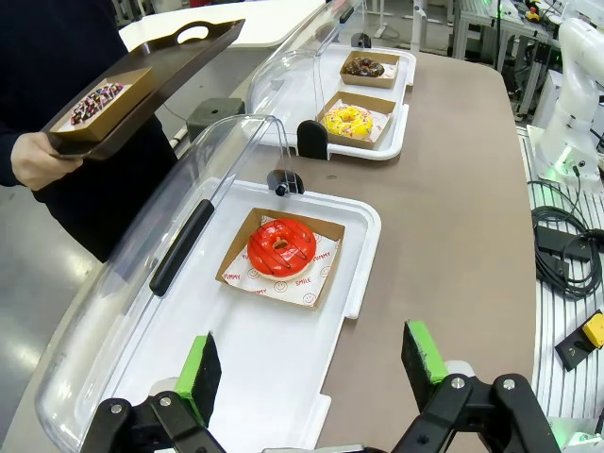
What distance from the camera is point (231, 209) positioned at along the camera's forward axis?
539mm

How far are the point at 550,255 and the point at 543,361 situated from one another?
23.7 centimetres

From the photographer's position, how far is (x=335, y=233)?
0.48 meters

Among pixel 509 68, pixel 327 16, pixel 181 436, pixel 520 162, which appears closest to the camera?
pixel 181 436

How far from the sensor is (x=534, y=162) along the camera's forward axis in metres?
0.76

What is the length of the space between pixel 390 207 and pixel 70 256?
1.90m

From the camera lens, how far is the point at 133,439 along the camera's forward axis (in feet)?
0.27

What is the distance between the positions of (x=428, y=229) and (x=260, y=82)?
0.36 meters

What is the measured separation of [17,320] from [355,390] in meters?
2.04

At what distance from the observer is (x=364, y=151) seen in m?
0.57

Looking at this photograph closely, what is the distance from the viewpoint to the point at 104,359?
0.23 metres

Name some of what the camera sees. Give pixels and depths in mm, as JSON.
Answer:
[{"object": "pedal", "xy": [572, 351], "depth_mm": 455}]

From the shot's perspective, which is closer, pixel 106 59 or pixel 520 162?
pixel 106 59

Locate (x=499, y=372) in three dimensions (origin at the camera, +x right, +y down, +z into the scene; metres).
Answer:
(0.250, 0.178, 0.355)

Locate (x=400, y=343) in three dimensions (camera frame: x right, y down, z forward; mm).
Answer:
(123, 139, 397)

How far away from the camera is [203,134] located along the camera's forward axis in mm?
406

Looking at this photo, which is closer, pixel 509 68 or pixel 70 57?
pixel 70 57

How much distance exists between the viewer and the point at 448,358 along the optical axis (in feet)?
1.23
